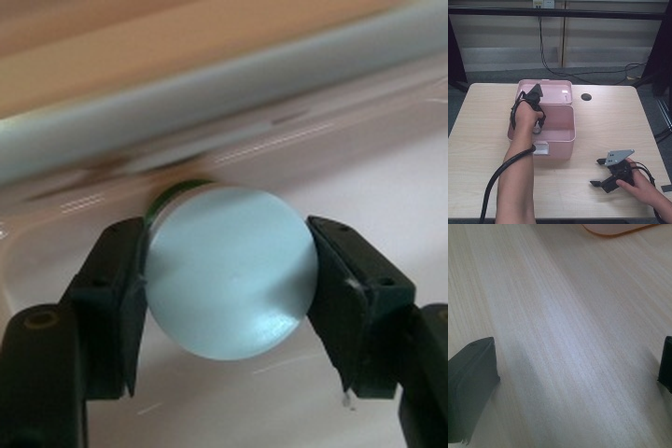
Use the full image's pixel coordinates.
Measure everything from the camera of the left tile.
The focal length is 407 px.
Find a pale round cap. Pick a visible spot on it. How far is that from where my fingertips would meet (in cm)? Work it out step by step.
Where the fingertips would meet: at (221, 251), depth ≈ 11.4 cm
Pale round cap: at (230, 271), depth ≈ 8.9 cm
Forward = object depth - fingertip depth = 8.9 - 11.4 = -2.5 cm
Right of the fingertips ≈ 0.0 cm
Down from the fingertips ≈ 0.3 cm
Straight-line distance = √(forward² + right² + down²) = √((-2.5)² + 0.0² + 0.3²) = 2.5 cm
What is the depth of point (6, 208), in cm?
14.0
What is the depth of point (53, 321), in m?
0.068
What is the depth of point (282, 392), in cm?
16.1
